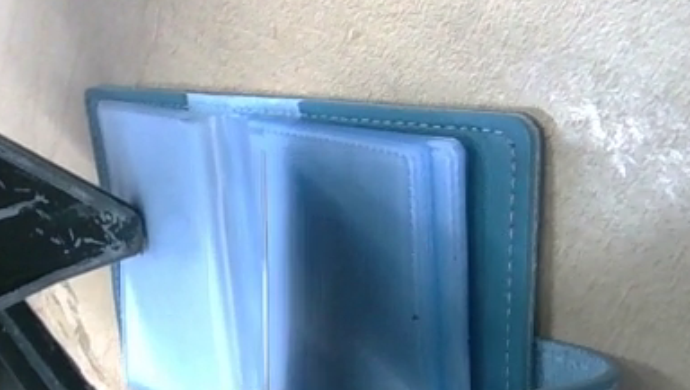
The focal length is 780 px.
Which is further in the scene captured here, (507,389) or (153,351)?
(153,351)

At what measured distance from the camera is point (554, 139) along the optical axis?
133 millimetres

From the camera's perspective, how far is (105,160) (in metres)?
0.239

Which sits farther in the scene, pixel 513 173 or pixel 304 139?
pixel 304 139

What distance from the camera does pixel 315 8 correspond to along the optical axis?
0.543 ft

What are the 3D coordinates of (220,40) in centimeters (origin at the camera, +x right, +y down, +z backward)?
(-3.0, -3.7, -19.1)

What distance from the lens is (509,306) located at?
13.9cm

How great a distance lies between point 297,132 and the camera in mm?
166

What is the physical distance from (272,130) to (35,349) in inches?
8.99

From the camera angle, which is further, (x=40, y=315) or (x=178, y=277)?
(x=40, y=315)

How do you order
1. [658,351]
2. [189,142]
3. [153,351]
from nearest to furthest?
1. [658,351]
2. [189,142]
3. [153,351]

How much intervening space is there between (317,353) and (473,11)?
0.270ft

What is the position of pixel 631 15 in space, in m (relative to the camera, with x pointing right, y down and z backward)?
(0.041, -0.026, -0.120)

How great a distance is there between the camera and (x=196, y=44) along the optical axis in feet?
0.648

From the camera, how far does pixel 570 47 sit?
12.7 centimetres

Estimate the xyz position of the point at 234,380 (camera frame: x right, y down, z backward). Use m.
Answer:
(-0.030, 0.050, -0.207)

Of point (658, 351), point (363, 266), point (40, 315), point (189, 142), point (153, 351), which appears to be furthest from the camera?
point (40, 315)

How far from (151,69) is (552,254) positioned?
126mm

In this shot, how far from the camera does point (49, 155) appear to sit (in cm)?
27.7

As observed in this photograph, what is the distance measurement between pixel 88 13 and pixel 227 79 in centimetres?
6.8

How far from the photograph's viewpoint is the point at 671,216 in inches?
4.80
